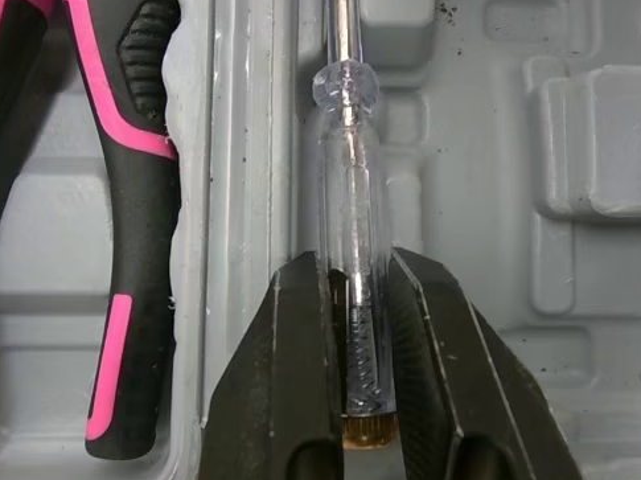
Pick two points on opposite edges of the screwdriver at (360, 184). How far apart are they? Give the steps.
Actual span ≈ 1.4 cm
Edge pixels: (318, 186), (386, 184)
Span in the image = √((386 − 318)² + (186 − 184)²) = 68 px
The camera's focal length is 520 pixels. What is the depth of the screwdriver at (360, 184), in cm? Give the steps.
Distance from the camera = focal length × actual span ÷ span in the image = 520 × 1.4 ÷ 68 = 10.7 cm
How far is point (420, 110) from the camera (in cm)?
11.3
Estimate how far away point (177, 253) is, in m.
0.093
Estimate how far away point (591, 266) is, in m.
0.112
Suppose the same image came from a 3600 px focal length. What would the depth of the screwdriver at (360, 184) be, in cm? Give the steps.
Distance from the camera = focal length × actual span ÷ span in the image = 3600 × 1.4 ÷ 68 = 74.1 cm
